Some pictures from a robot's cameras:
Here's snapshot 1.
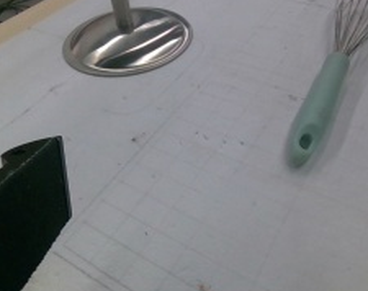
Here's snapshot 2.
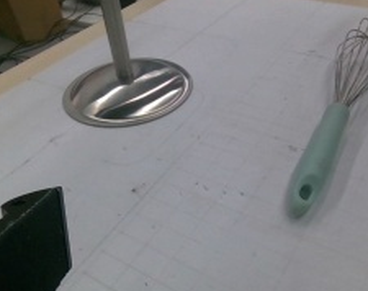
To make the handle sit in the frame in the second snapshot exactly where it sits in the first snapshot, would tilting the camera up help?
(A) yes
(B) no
(B)
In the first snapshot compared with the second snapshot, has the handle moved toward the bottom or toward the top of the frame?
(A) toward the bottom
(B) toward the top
(B)
